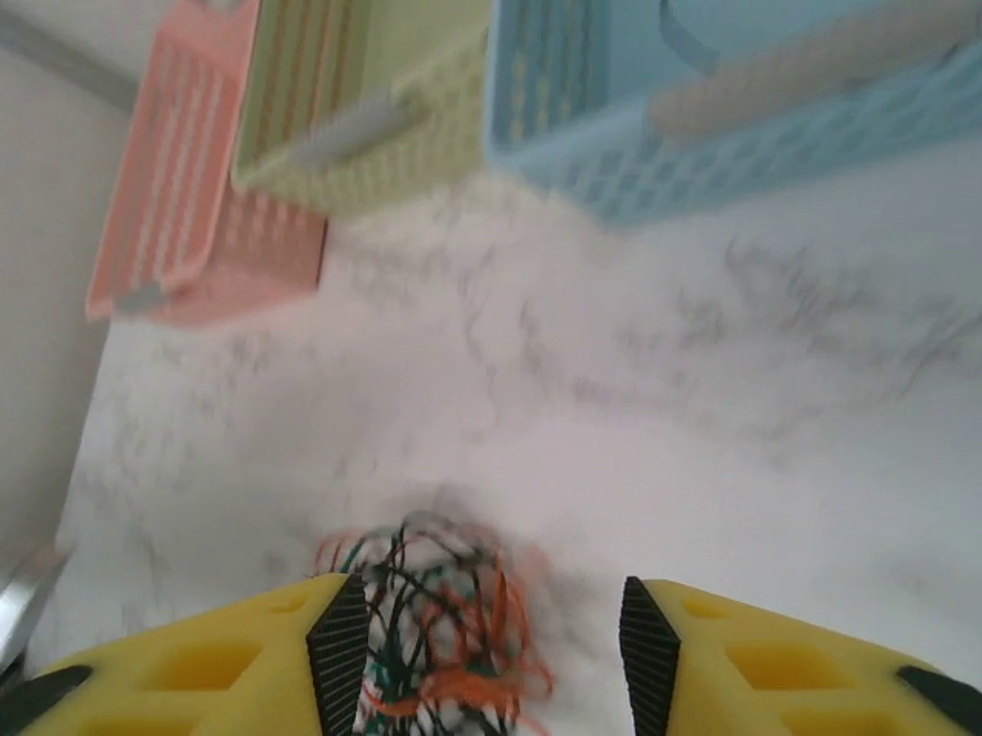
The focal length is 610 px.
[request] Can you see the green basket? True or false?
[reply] true
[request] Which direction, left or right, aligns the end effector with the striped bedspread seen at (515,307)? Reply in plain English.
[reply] The camera can't see the striped bedspread from here.
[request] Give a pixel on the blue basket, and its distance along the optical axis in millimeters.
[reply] (737,106), 171mm
